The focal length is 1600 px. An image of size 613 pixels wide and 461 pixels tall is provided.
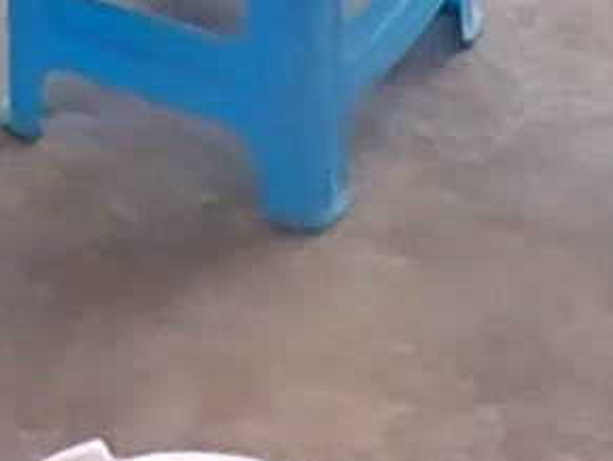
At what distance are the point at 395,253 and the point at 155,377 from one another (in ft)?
0.733

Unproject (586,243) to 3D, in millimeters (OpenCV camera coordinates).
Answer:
(238, 10, 1366)

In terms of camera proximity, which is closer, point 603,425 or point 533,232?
point 603,425

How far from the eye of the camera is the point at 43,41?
4.621 ft

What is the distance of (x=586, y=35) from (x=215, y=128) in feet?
1.308

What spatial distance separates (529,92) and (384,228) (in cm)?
23.5

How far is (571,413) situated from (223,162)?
381 mm

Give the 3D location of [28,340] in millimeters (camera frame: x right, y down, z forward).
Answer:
(-226, 89, 1316)

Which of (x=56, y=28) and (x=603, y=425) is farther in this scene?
(x=56, y=28)

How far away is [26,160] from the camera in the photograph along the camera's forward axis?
1428 mm

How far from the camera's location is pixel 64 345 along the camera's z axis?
1.315 meters

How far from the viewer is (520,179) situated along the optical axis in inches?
56.23

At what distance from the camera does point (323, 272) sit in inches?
52.96

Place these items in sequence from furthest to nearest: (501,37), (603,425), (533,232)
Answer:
(501,37)
(533,232)
(603,425)

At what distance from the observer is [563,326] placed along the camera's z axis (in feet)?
4.201

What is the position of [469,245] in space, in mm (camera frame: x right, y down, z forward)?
(138, 12, 1354)

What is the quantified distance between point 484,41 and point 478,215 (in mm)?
230

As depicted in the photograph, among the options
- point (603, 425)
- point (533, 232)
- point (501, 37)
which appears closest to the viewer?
point (603, 425)

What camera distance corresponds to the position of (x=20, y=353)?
1.312 m

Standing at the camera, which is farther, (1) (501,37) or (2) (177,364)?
(1) (501,37)

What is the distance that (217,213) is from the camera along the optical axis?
55.08 inches

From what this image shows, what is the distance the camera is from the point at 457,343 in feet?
4.199

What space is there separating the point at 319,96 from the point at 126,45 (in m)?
0.185
